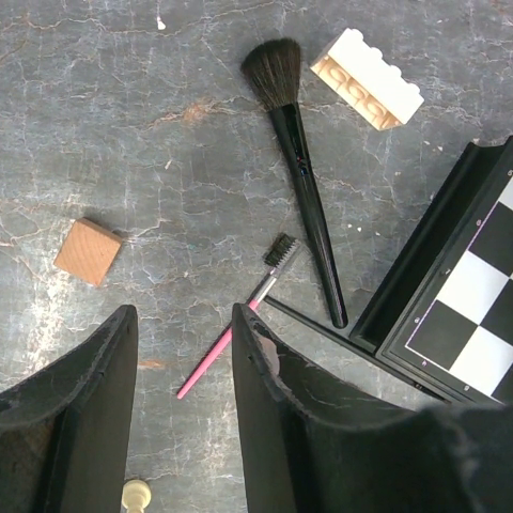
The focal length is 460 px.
Splitting the image down the middle, would the right piece hold more or less of the wooden block located at (89, 251) than the left piece?
=> Less
Of the wooden block located at (89, 251) or the white brick located at (367, 78), which would a left-moving sweep hit last?
=> The wooden block
